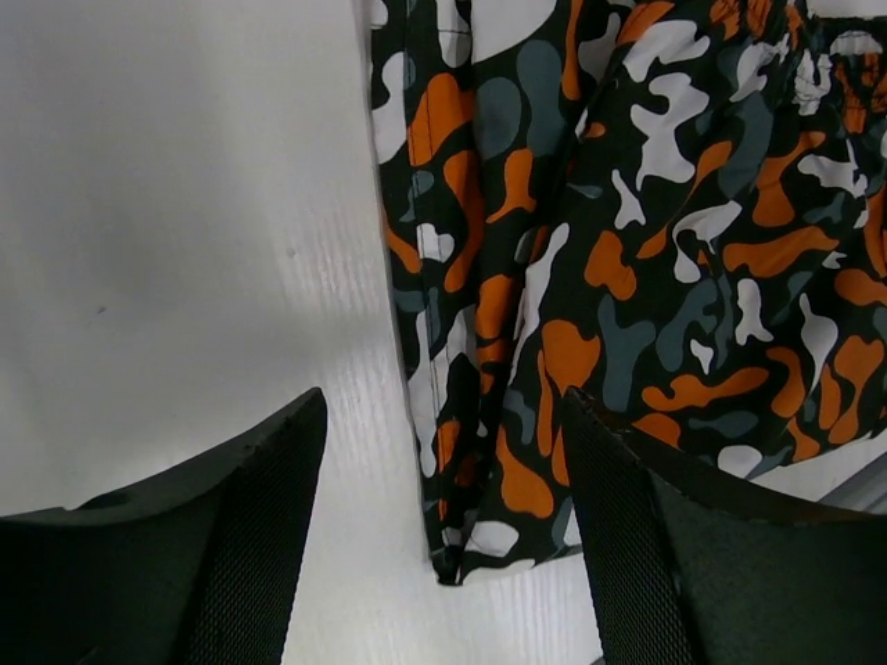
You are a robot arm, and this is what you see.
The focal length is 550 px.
In which direction and by how much should the end effector translate sideways to align with the cloth at (700, 236)? Roughly is fine. Don't use digits.
Answer: Right one hundred twenty-three millimetres.
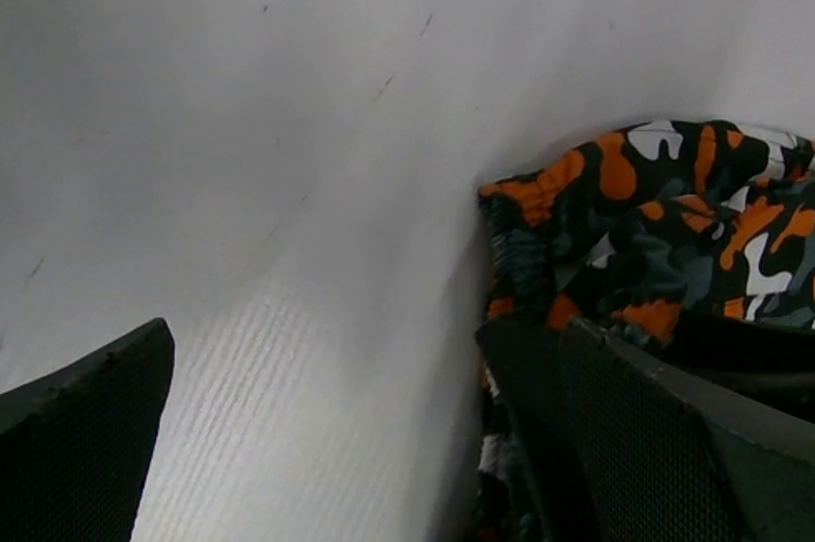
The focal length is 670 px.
In which direction and by how much should the end effector translate sideways to align with the cloth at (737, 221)? Roughly is fine. Don't use digits.
Answer: Right one hundred fifty-two millimetres.
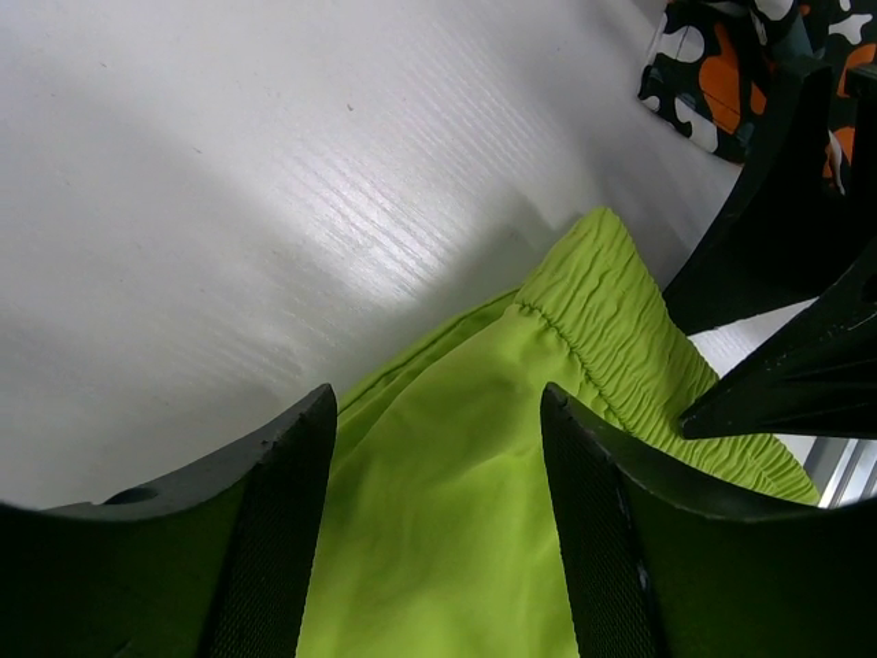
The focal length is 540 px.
In which direction and by how much should the end effector translate sideways to align with the cloth at (436, 565)? Roughly is fine. Don't use digits.
Answer: Right two millimetres.
